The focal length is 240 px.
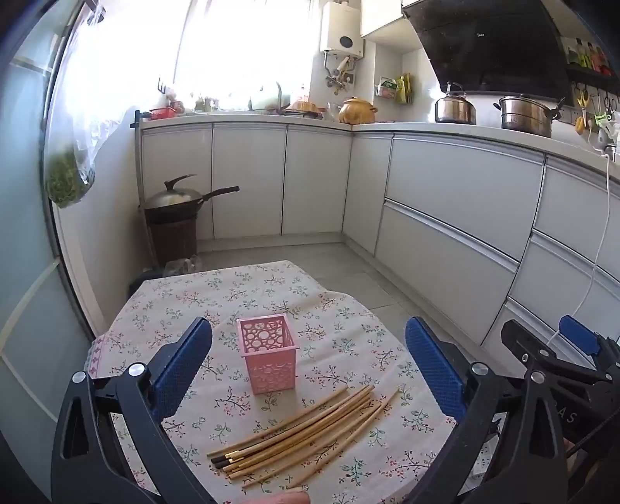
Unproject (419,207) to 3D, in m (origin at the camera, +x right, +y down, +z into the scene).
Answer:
(0.450, -0.190, 0.902)

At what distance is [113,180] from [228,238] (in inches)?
29.92

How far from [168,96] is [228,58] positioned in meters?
0.56

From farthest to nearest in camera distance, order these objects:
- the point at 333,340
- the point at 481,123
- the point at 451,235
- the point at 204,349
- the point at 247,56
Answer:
the point at 247,56 → the point at 481,123 → the point at 451,235 → the point at 333,340 → the point at 204,349

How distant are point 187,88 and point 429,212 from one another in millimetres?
1815

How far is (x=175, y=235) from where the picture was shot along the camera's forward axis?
952 millimetres

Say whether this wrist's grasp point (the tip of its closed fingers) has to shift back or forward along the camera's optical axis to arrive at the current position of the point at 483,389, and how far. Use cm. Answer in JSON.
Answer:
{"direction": "back", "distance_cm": 7.9}

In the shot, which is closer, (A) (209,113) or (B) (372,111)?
(B) (372,111)

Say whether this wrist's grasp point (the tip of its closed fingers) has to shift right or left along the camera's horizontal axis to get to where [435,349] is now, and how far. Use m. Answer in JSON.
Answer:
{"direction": "right", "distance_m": 0.051}

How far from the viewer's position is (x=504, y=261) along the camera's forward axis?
551 millimetres

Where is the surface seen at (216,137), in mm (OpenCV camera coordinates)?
(-487, -603, 1072)

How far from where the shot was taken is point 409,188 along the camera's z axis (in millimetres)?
940

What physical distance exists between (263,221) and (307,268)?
387mm

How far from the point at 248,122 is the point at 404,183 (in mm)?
843

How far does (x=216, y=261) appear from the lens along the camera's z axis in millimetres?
1251

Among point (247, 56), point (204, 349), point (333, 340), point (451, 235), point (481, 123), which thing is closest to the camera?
point (204, 349)

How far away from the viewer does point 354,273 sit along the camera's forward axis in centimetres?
126.7

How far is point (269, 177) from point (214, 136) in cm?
38.9

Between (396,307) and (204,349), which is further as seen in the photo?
(396,307)

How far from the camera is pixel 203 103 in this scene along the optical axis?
139.6 centimetres

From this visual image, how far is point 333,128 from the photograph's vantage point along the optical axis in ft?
4.11

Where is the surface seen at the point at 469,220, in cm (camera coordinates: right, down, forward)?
(54.0, -11.0, 67.2)

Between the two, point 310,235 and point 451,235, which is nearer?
point 451,235

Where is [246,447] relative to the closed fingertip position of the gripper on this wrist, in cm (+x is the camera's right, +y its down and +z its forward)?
(-8.4, 22.2, 10.0)

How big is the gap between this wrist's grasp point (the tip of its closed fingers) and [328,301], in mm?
450

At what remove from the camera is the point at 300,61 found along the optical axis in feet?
4.86

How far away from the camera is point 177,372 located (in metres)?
0.07
